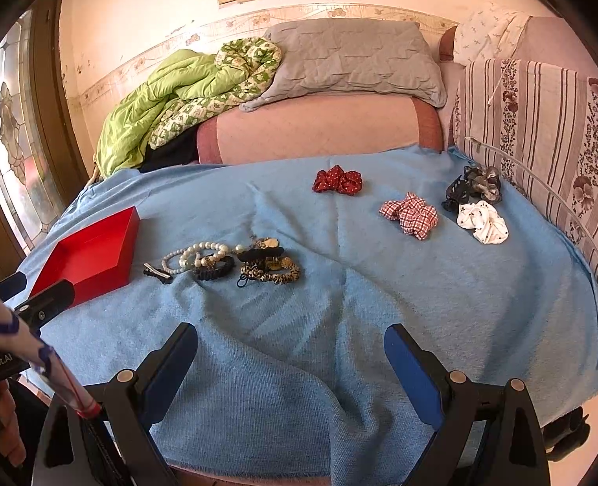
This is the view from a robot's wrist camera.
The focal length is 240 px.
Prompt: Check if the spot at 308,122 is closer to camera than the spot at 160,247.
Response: No

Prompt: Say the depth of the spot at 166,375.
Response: ~6.7 centimetres

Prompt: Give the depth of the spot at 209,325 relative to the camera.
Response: ~20.5 centimetres

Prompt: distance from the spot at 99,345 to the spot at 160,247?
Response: ~19.6 centimetres

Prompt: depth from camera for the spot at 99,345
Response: ~19.1 centimetres

